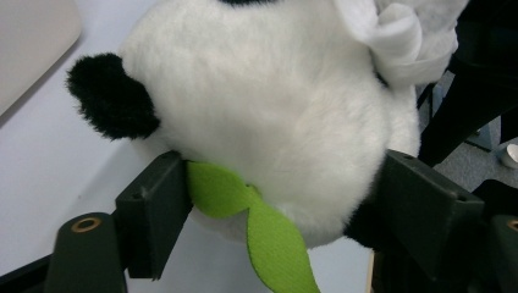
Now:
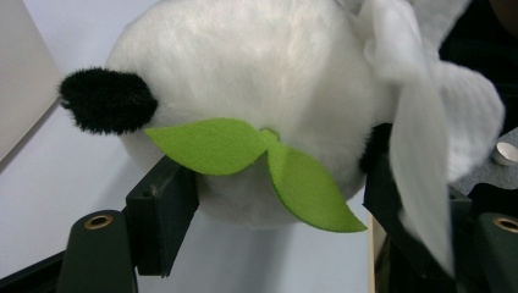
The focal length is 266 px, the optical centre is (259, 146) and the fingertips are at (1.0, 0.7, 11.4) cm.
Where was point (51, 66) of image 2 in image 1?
[74, 15]
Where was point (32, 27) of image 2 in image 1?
out of view
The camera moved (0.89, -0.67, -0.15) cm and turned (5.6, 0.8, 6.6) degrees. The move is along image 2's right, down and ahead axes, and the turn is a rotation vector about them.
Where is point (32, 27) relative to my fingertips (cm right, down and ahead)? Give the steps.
In image 1: out of view, so can't triangulate
Depth by eye ≈ 20.7 cm
Right of the camera ≈ -17.8 cm
Down from the camera ≈ -9.4 cm
From the fingertips = (right, down, depth) - fingertips = (-17.8, -9.4, 20.7) - (1.0, 0.7, 11.4) = (-18.8, -10.1, 9.3) cm
Between the fingers? no
